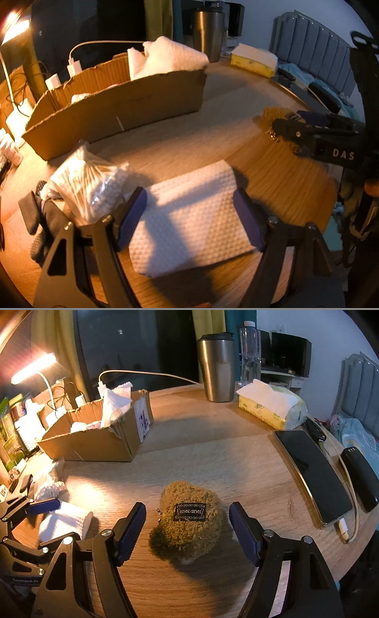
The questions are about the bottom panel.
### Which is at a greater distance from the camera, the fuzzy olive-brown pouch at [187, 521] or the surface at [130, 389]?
The surface at [130, 389]

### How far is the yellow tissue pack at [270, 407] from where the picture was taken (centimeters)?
~20.1 cm

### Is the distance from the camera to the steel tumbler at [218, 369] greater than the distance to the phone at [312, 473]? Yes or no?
Yes

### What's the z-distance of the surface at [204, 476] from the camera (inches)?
~6.7 in

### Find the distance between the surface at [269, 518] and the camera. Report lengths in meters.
~0.120 m

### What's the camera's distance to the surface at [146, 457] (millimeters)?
~206 mm

